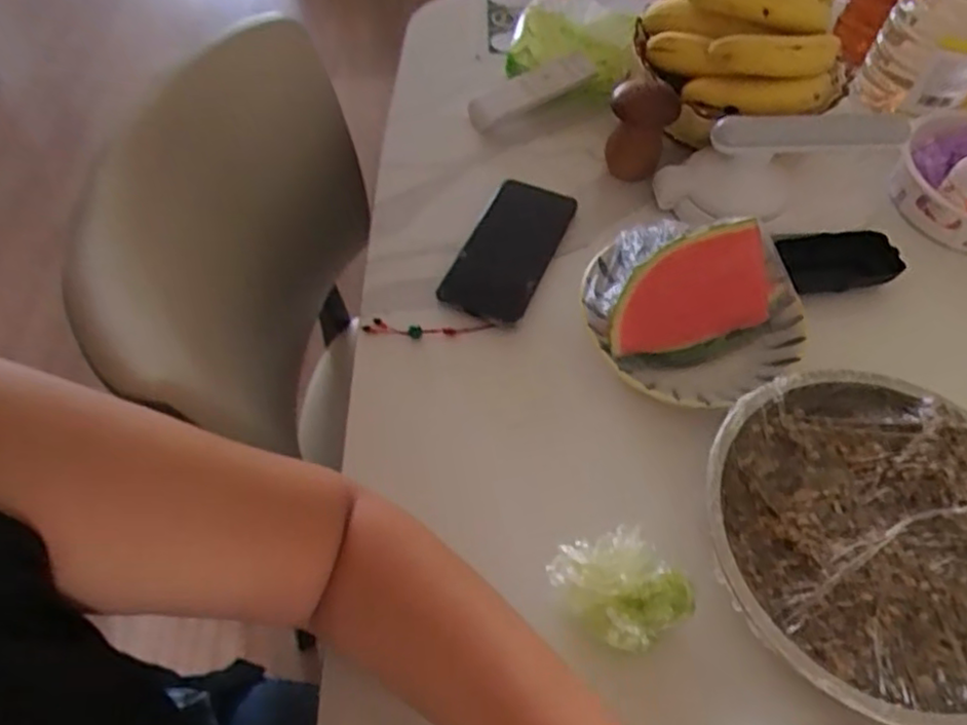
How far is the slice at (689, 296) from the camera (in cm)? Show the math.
Edge pixels: (607, 335), (772, 280)
Actual size across the line of sight ~ 13.7 cm
Apparent size = sqrt((772 - 607)**2 + (335 - 280)**2) = 174 px
Focal length ~ 670 px
Depth = focal length * actual size / apparent size = 670 * 13.7 / 174 = 52.8 cm
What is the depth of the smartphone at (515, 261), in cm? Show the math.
Edge pixels: (541, 187), (473, 318)
Actual size across the line of sight ~ 13.4 cm
Apparent size = sqrt((541 - 473)**2 + (318 - 187)**2) = 148 px
Depth = focal length * actual size / apparent size = 670 * 13.4 / 148 = 60.7 cm
